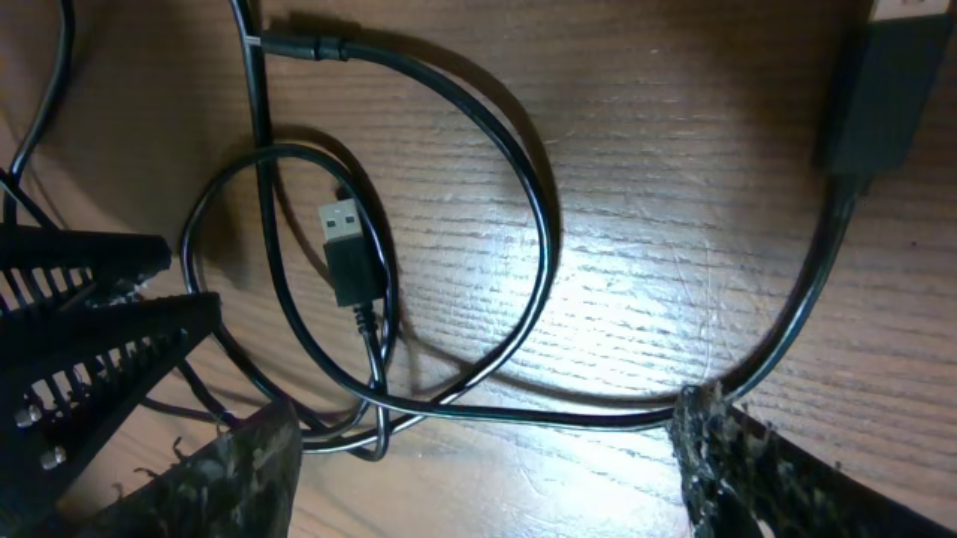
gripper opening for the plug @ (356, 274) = 16 mm
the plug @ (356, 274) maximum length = 34 mm
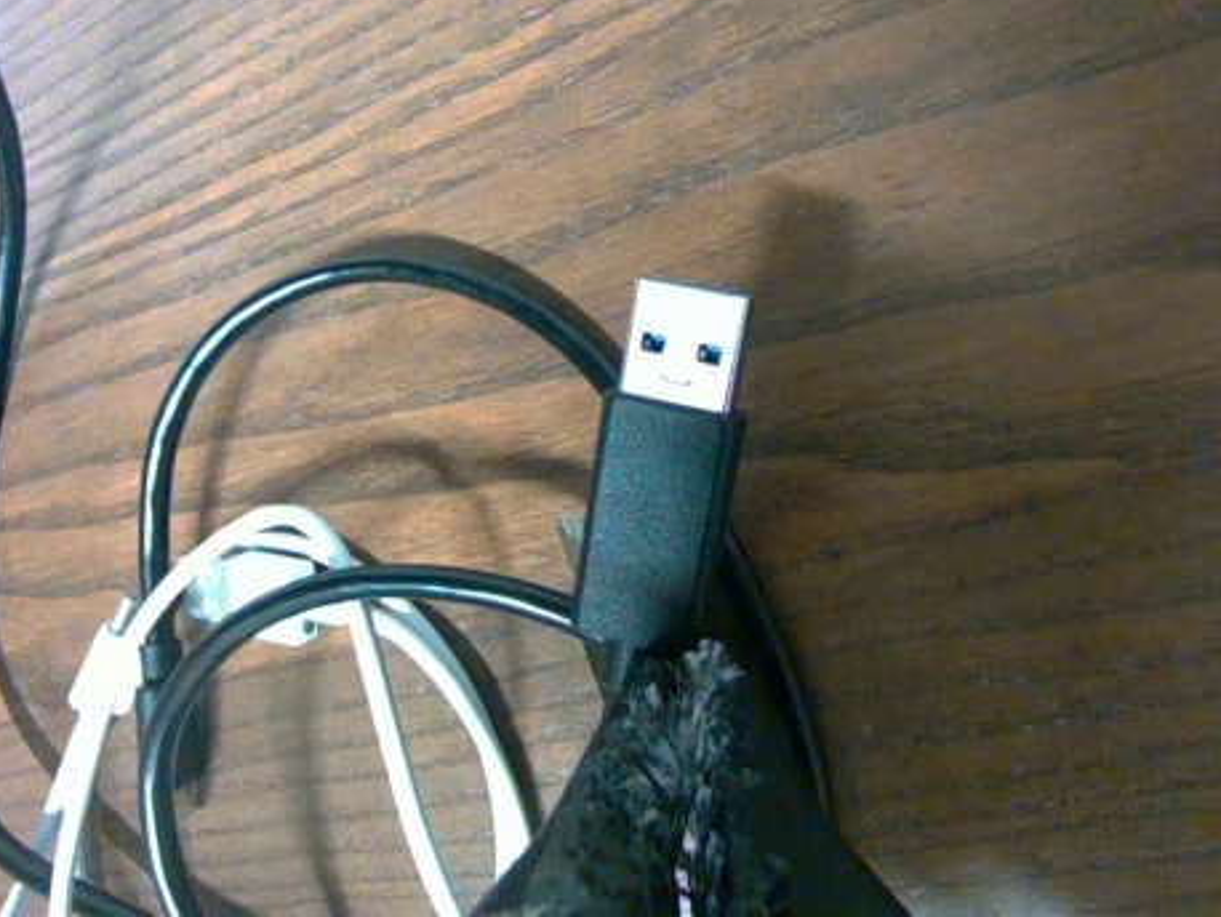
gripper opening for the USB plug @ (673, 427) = 14 mm
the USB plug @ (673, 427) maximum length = 37 mm
